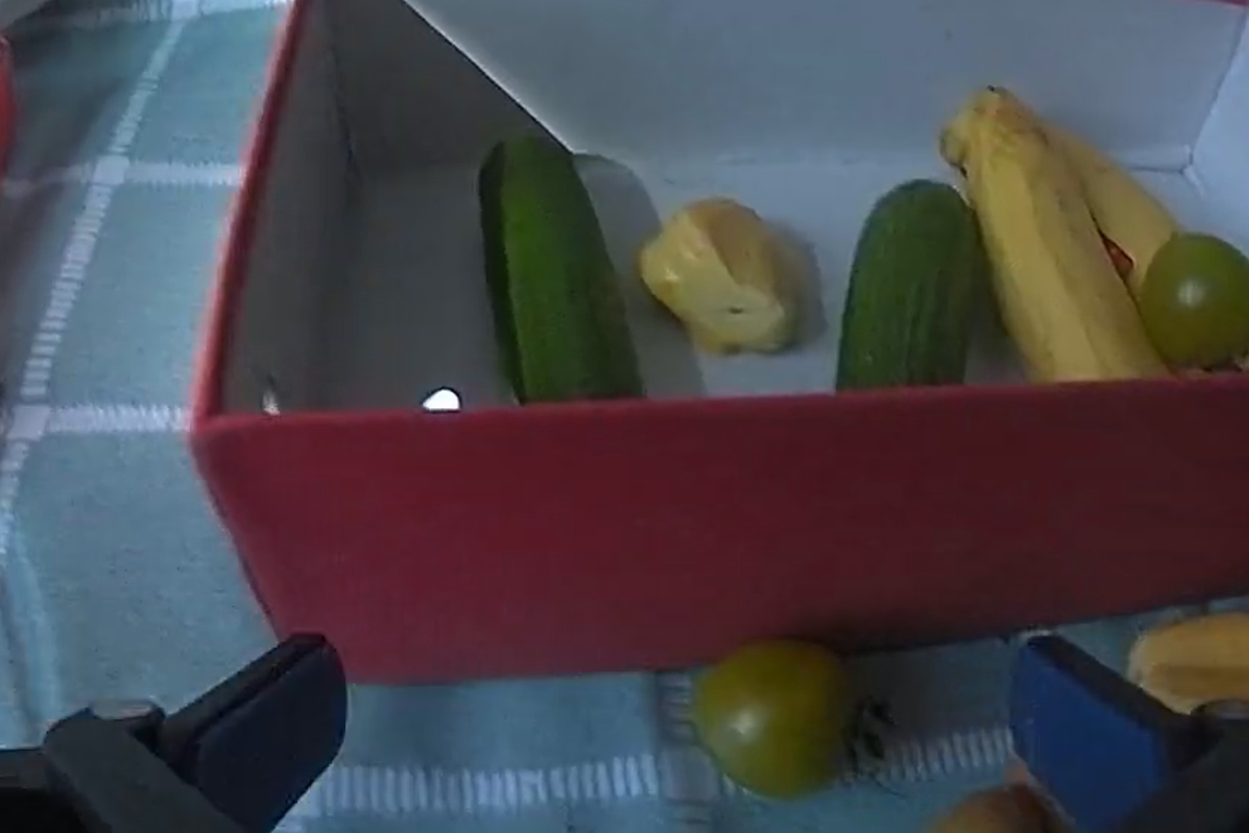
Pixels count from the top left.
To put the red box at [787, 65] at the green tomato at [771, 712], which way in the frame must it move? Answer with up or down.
down

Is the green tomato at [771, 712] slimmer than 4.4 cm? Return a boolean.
true

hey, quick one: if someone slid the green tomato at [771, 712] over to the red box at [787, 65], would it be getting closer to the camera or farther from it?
farther

